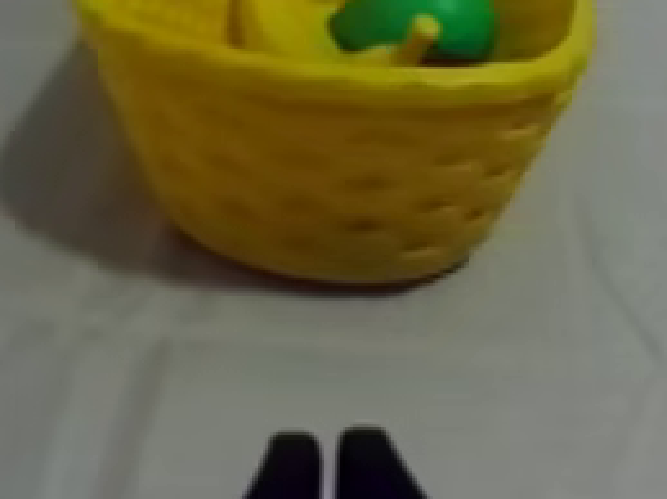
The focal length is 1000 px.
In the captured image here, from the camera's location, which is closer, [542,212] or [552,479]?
[552,479]

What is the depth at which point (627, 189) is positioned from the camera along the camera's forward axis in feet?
1.44

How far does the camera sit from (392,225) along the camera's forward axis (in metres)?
0.35

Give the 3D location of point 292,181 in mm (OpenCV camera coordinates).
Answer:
(-14, -23, 333)

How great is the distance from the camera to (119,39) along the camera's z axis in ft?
1.01

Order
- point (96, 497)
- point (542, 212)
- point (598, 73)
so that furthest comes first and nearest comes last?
point (598, 73)
point (542, 212)
point (96, 497)

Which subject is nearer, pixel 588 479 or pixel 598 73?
pixel 588 479

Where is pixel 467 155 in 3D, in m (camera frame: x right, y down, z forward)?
(0.045, -0.031, 0.330)

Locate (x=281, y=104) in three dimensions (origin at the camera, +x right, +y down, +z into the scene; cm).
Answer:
(-1.6, -4.5, 30.5)

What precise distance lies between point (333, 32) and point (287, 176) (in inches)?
5.79

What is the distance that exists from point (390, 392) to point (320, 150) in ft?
0.32

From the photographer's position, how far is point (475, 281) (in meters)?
0.40

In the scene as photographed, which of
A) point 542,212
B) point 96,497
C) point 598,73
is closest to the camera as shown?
point 96,497

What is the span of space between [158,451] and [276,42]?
0.21 meters

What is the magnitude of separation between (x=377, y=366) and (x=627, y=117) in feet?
0.66

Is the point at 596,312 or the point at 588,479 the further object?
the point at 596,312

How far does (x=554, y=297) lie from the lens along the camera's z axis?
0.39m

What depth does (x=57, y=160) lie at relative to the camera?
1.447ft

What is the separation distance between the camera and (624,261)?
40.6cm

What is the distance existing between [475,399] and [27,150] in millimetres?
236

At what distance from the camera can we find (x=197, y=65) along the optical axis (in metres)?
0.30

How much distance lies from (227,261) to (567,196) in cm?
15.3

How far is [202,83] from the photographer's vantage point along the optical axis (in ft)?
1.00
